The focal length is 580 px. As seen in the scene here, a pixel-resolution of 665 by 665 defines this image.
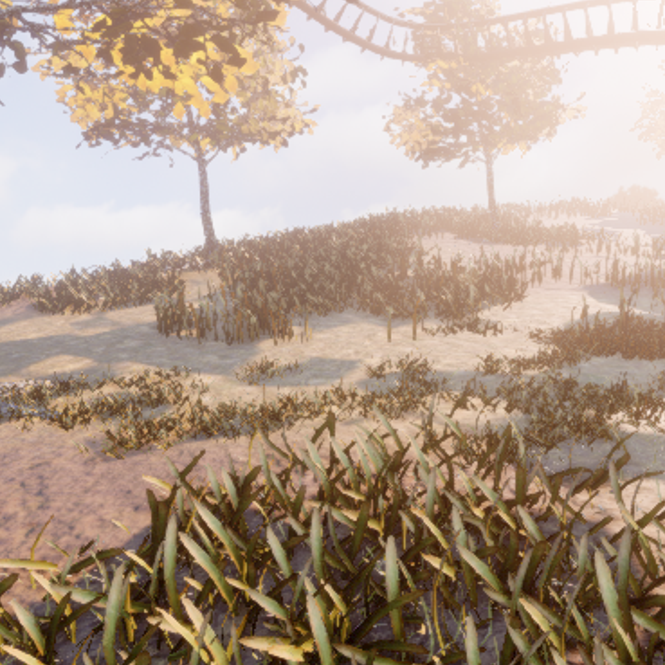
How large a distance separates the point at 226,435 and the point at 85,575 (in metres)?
3.72

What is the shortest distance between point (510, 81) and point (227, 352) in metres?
19.9

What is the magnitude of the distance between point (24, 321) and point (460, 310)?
14.6 m

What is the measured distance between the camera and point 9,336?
18631 mm

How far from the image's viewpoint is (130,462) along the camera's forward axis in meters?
7.97

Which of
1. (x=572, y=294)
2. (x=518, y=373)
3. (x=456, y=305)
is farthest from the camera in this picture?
(x=572, y=294)

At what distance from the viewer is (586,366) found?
36.5 ft

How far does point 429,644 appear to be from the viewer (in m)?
3.85

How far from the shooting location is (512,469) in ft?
22.2

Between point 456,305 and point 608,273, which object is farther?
point 608,273

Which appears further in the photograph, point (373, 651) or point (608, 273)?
point (608, 273)

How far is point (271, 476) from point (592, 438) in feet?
13.9

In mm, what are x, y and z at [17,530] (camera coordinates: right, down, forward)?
(-3162, 2048, 6188)

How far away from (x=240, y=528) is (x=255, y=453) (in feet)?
8.24

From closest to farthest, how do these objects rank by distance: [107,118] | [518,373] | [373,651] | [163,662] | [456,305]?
[373,651] → [163,662] → [518,373] → [456,305] → [107,118]

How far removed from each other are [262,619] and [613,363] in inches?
372

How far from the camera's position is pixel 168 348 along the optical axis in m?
15.5

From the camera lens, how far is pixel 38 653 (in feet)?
12.9

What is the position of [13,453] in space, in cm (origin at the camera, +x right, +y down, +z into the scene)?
(-447, 176, 873)

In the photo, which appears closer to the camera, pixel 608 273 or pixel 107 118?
pixel 608 273

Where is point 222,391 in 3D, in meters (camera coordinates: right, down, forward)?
(-2.02, 1.18, 11.27)

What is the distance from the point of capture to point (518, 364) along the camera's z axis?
36.4 ft

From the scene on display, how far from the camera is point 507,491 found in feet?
20.4
